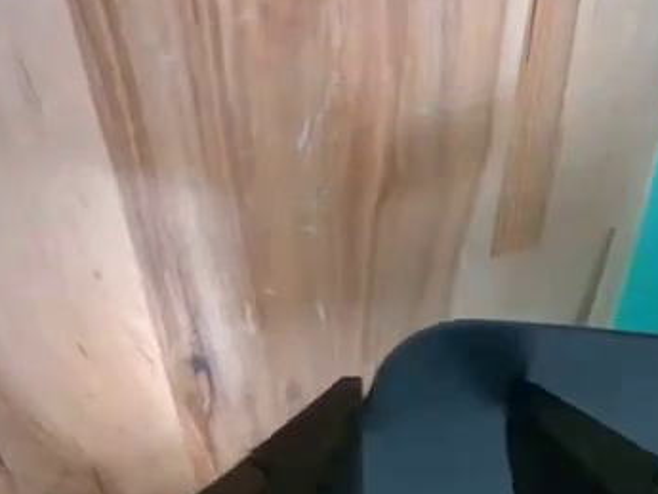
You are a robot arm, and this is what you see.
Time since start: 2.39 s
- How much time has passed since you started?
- 2.39 seconds have passed since the start.
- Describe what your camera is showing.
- A wooden surface with streaky grain fills most of the view, with a smooth dark blue-grey rounded shape and black parts at the bottom and a strip of teal at the right edge.
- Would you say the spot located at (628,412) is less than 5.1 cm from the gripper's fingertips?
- yes
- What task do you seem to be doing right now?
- It isn't clear what the task is, as no object is plainly being handled in this view.
